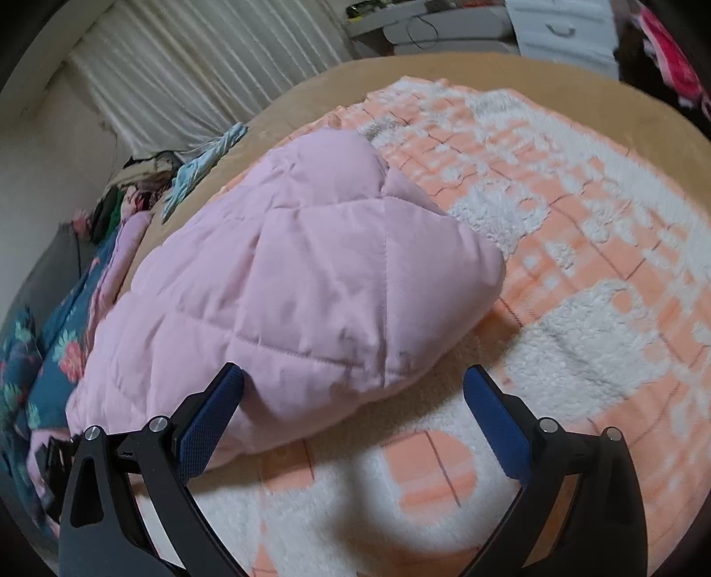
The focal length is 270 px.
### Compute the depth of point (296, 335) in camera coordinates.
11 cm

### what depth is point (419, 405) at
14 cm

### How far is point (473, 338) from point (419, 405)?
5 cm

### Need the farther of point (443, 508) and point (124, 286) from the camera.
point (124, 286)

### Tell me the distance from the camera to point (490, 148).
21 cm

